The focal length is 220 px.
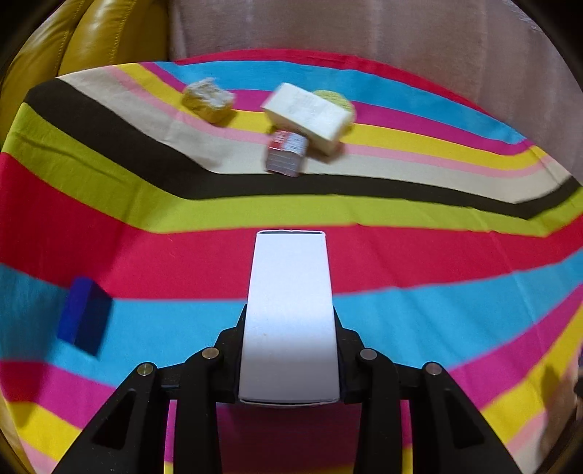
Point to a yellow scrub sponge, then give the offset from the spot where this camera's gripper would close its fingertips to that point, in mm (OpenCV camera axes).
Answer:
(209,100), offset (-100, -222, 94)

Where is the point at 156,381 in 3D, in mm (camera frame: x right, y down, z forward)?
(-47, 48, 60)

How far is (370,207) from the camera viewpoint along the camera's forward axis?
0.206 meters

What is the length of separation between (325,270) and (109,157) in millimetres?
188

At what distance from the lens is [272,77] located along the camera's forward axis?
280mm

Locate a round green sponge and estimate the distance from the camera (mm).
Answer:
(337, 98), 284 mm

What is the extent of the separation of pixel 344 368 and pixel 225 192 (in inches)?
7.46

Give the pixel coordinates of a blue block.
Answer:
[85, 315]

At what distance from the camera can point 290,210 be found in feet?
0.647

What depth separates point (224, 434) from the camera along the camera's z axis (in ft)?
0.274

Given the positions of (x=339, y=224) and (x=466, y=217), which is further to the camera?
(x=466, y=217)

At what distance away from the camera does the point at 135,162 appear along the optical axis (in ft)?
0.504

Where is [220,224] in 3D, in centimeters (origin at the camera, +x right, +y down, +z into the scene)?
(-5.8, -2.1, 18.2)

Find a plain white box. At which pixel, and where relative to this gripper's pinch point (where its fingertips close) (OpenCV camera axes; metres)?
(290, 310), offset (0.001, -0.010, -0.041)

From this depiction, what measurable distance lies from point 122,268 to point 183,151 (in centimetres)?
13.2

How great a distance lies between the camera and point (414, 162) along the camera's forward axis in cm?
28.8

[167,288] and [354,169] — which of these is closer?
[167,288]

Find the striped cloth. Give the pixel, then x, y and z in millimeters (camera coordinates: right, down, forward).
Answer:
(400, 255), at (91, 5, 168)

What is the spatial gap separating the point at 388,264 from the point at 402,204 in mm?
93

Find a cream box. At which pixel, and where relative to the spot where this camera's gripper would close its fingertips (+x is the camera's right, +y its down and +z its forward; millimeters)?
[309, 115], offset (25, -195, 102)

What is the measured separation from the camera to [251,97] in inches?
11.11

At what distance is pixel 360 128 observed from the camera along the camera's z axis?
1.001 feet

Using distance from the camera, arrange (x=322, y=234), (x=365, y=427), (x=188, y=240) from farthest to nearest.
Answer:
(x=188, y=240) > (x=322, y=234) > (x=365, y=427)
